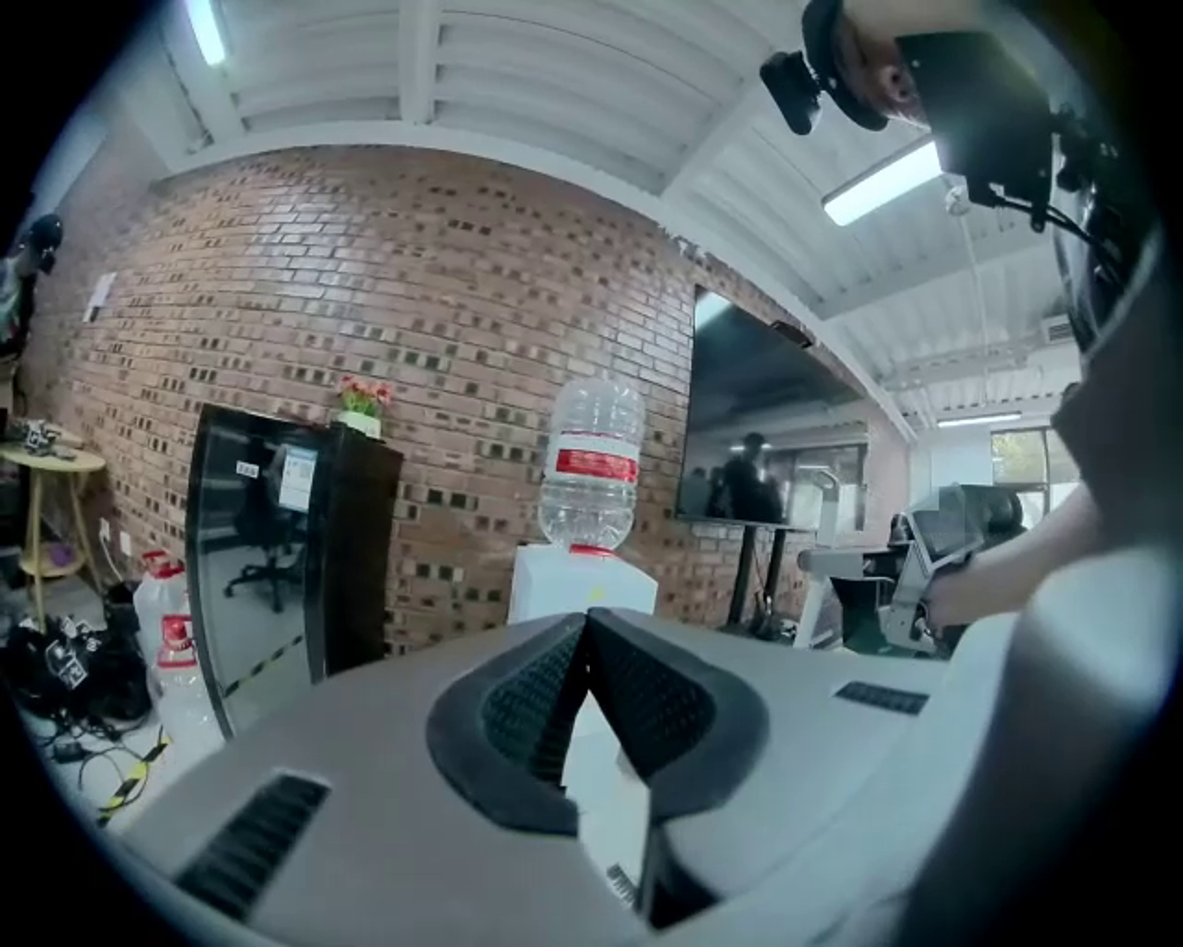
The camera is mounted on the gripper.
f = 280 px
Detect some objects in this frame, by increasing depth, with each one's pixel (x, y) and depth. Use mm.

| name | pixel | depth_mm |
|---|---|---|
| clear plastic water jug | [592, 461] | 661 |
| potted flower plant | [363, 402] | 669 |
| large black tv screen | [773, 435] | 885 |

